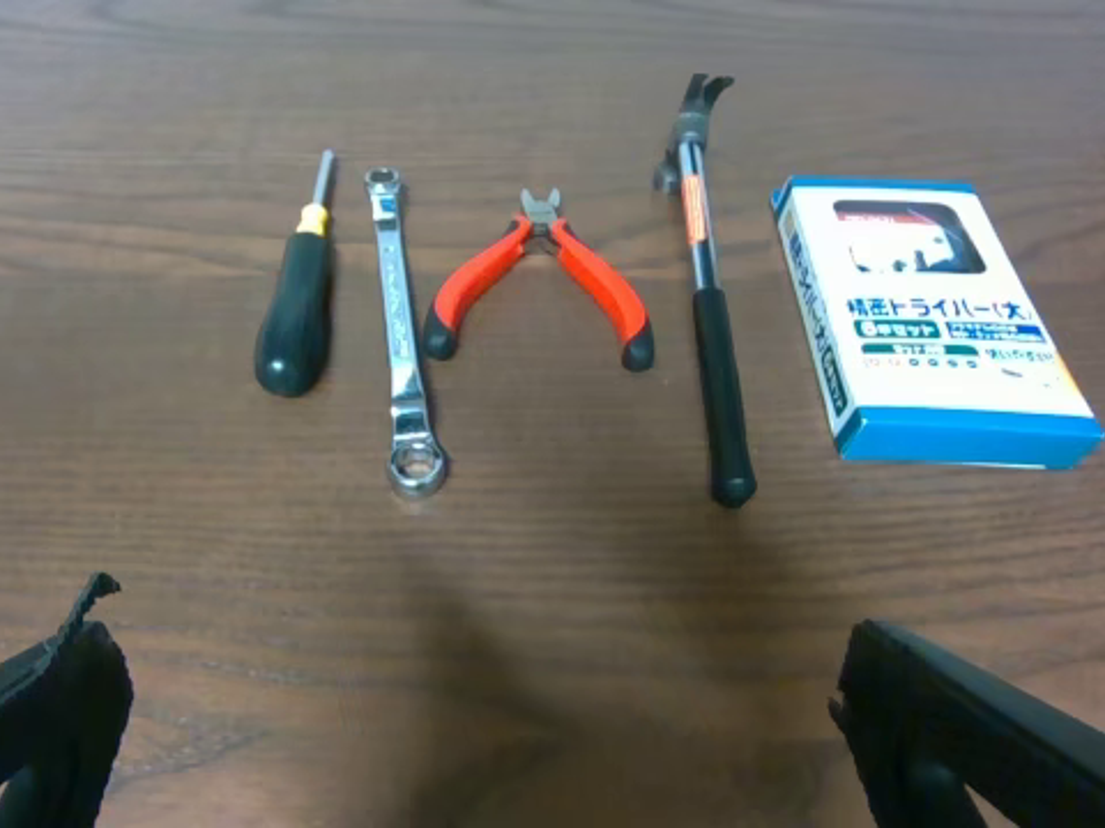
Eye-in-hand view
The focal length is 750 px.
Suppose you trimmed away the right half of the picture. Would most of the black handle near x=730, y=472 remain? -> no
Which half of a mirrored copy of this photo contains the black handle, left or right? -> left
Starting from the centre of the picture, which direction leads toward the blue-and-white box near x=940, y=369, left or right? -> right
